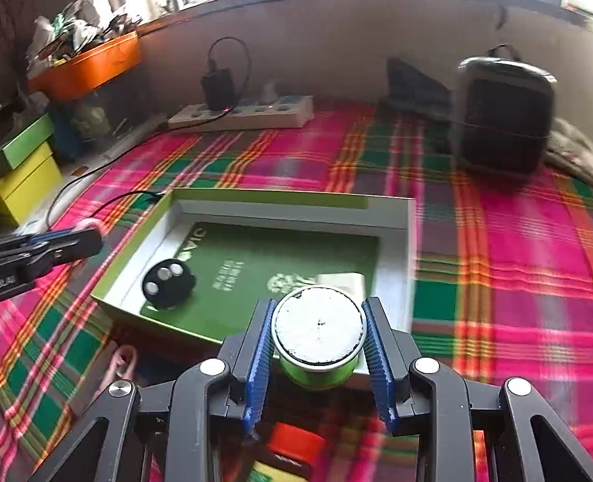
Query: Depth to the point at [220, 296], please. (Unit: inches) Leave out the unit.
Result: 9.6
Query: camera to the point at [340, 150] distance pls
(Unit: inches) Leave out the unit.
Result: 14.9
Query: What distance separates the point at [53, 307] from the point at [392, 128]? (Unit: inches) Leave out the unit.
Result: 19.2
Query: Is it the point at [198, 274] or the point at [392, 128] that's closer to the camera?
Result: point at [198, 274]
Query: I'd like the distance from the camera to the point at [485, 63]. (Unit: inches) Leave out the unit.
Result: 9.0
